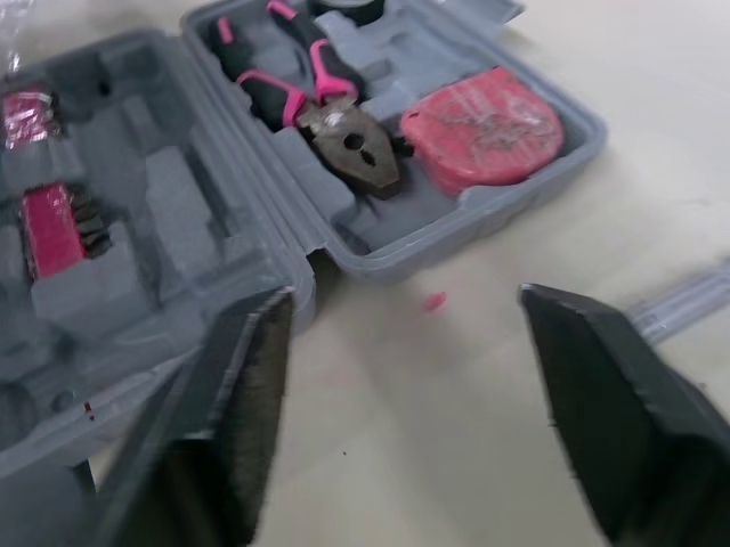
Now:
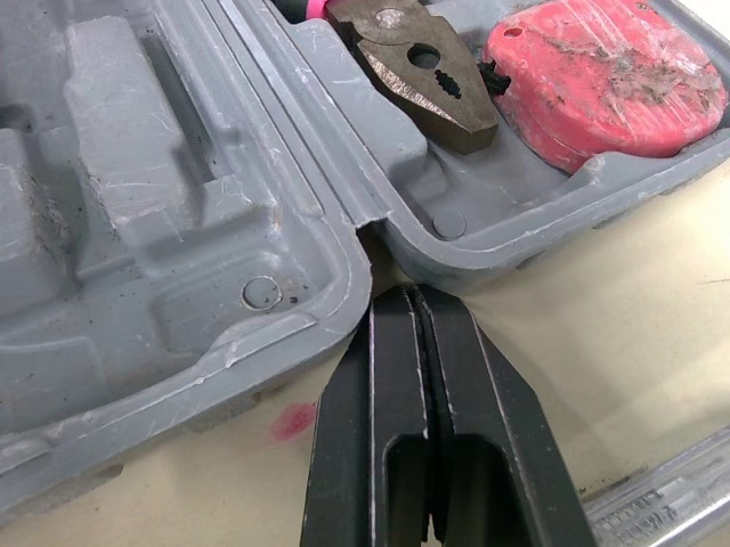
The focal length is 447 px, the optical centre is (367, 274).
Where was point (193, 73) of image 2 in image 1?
[216, 175]
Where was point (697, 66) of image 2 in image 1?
[538, 119]
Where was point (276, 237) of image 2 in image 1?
[269, 266]
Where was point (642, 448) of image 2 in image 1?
[504, 373]
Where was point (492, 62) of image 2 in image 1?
[403, 136]
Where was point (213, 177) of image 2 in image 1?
[230, 235]
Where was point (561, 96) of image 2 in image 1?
[441, 154]
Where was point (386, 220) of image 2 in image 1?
[325, 248]
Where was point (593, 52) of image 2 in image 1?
[467, 121]
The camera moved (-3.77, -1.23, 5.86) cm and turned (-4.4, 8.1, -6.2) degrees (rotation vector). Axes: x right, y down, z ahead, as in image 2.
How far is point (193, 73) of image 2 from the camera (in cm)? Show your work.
Same point in image 1: (216, 175)
Lens distortion: small
Without the rotation = (216, 175) rotated by (4.4, -8.1, 6.2) degrees = (152, 110)
Parallax in x = 152 - 193 = -41 px
Pixels from centre = 152 - 367 = -215 px
Depth = (focal length * move right - pixels from centre * move ahead) / parallax = (447 * (-3.77) - (-215) * 5.86) / (-41) = (-1685.19 - (-1259.9)) / (-41) = -425.29 / (-41) = 10.4 cm
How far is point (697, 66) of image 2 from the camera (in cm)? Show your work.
Same point in image 1: (538, 119)
Lens distortion: small
Without the rotation = (538, 119) rotated by (4.4, -8.1, 6.2) degrees = (490, 103)
Parallax in x = 490 - 697 = -207 px
Pixels from centre = 490 - 367 = 123 px
Depth = (focal length * move right - pixels from centre * move ahead) / parallax = (447 * (-3.77) - 123 * 5.86) / (-207) = (-1685.19 - 720.78) / (-207) = -2405.97 / (-207) = 11.6 cm
